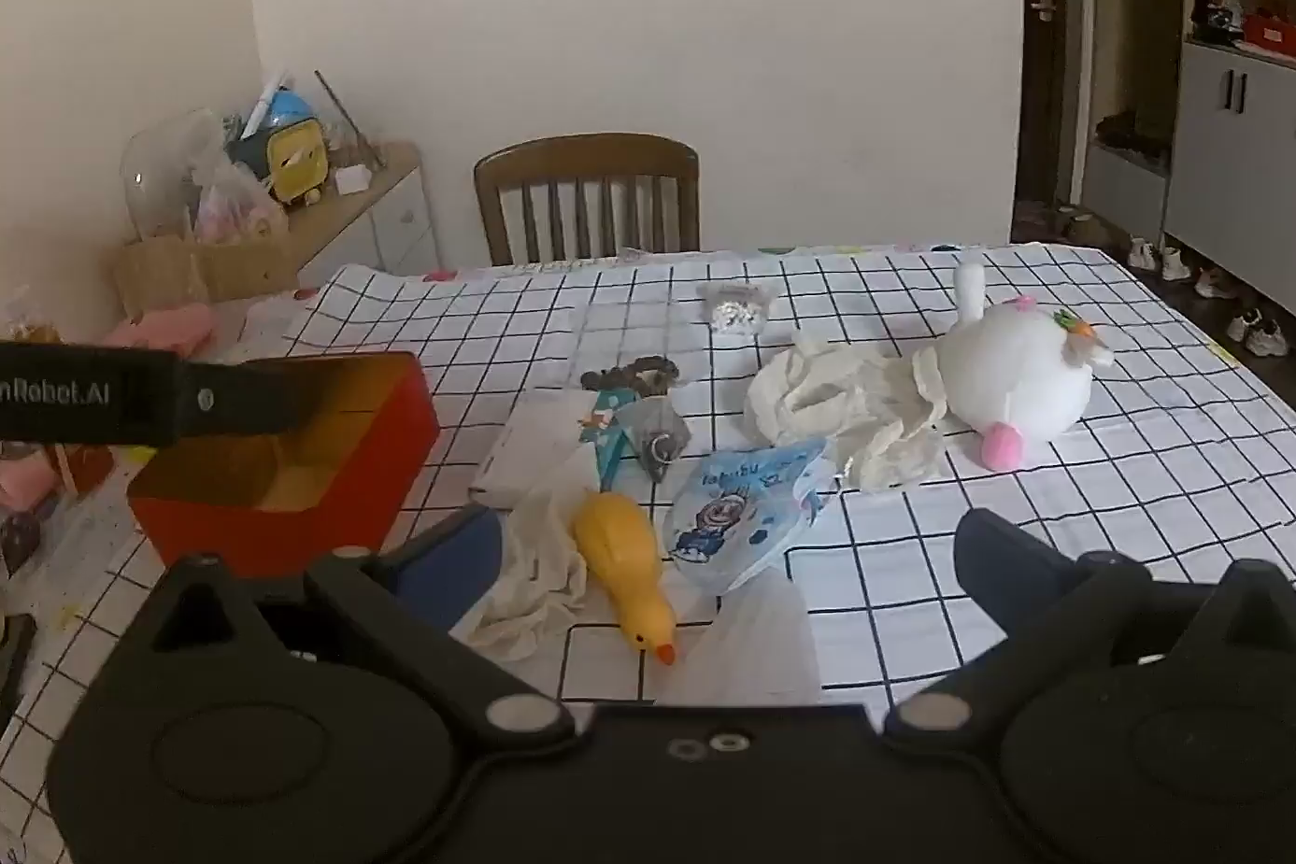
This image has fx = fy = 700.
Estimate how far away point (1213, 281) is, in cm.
220.6
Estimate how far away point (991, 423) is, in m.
0.42
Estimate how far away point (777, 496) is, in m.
0.37
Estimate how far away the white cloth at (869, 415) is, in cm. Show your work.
Physical size ≈ 12.3 cm
Edges: (745, 406), (938, 420)
Size in the image = √((938 − 745)² + (420 − 406)²) = 194 px
Depth = focal length × physical size / size in the image = 700 × 12.3 / 194 = 44.4 cm
